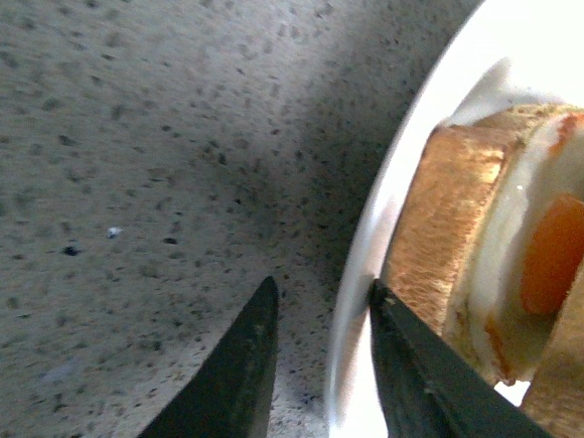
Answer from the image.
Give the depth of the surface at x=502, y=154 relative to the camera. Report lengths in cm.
8.8 centimetres
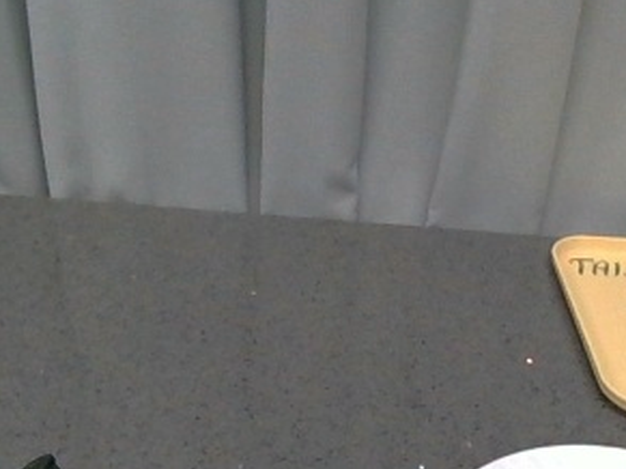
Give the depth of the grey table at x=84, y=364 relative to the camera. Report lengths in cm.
55.1 centimetres
